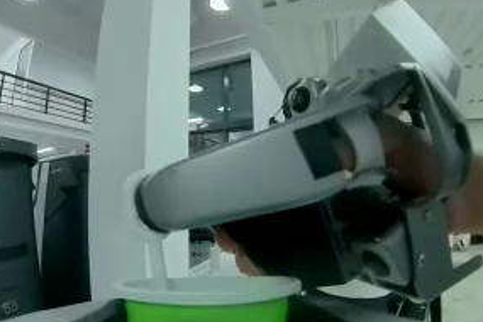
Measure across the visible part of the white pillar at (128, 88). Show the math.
True span ≈ 28.7 cm
Opposite edges: (95, 87), (187, 91)
Apparent span = √((187 - 95)² + (91 - 87)²) = 92 px
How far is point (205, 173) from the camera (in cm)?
8.8
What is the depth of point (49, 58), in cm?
482.0
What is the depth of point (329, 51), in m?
2.789
